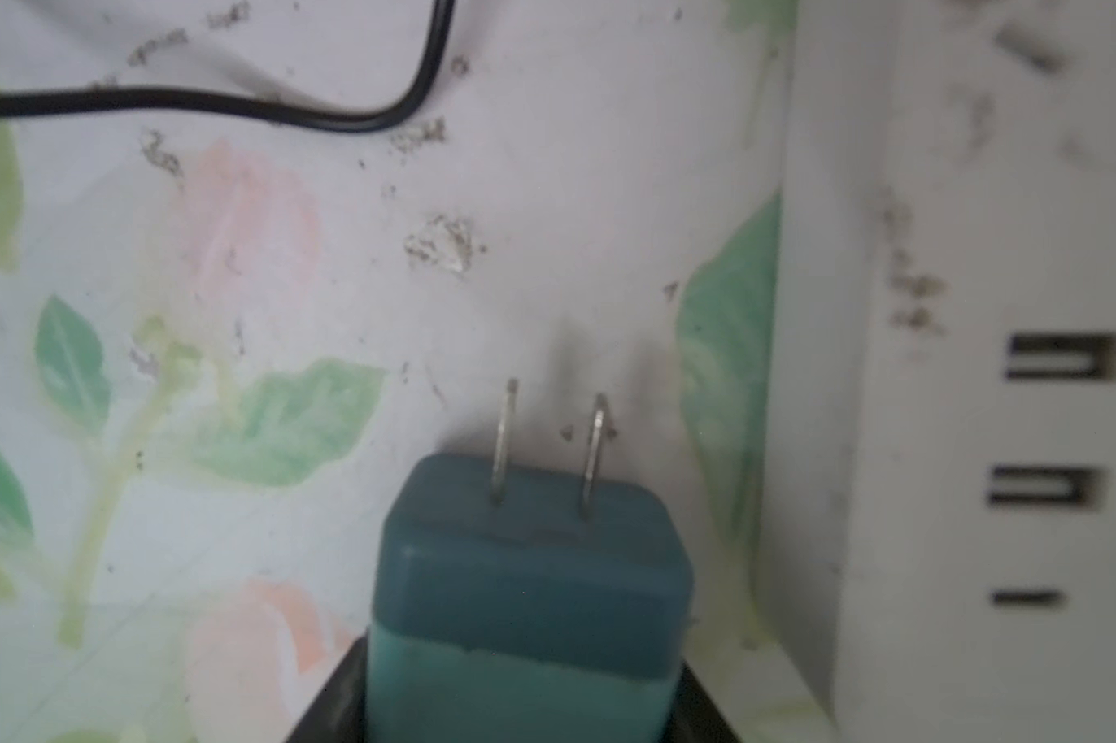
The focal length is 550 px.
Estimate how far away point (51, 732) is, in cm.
11.2
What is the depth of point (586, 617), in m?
0.068
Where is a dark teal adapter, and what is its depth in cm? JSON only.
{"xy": [568, 645], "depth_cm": 6.9}
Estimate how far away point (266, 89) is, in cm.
8.7
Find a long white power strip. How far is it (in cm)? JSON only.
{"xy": [1046, 106], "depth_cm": 5.7}
